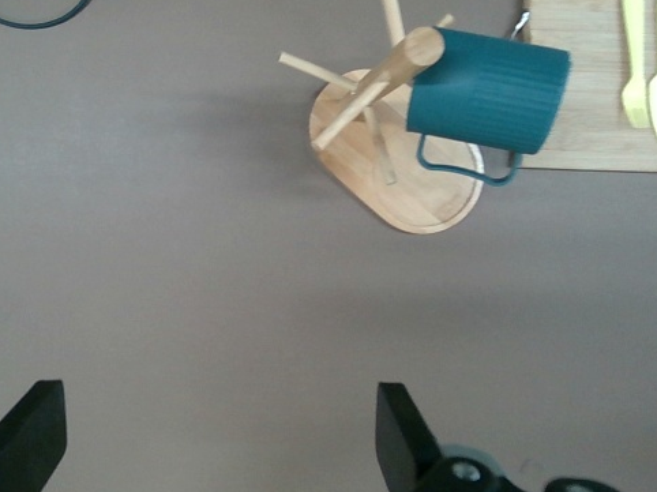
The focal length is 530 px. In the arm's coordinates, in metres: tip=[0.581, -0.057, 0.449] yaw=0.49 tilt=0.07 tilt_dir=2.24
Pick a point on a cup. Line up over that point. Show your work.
Cup: at (488, 91)
Going straight down, the gripper lands at: (250, 259)
Gap right in the image ≈ 0.166 m
Gap up in the image ≈ 0.136 m
Image right, in the arm's axes = (cos(yaw), sin(yaw)) = (cos(0.49), sin(0.49)) = (0.882, 0.471)
Image up, in the arm's axes = (-sin(yaw), cos(yaw)) = (-0.471, 0.882)
Move = gap right × image right + gap up × image up = 0.166 × (0.882, 0.471) + 0.136 × (-0.471, 0.882) = (0.082, 0.198) m
Goal = tip + move = (0.581, -0.057) + (0.082, 0.198) = (0.663, 0.141) m
Distance to move = √(0.082² + 0.198²) = 0.214 m
Lined up before moving (within 0.02 m)? 0.214 ≥ 0.02, so no
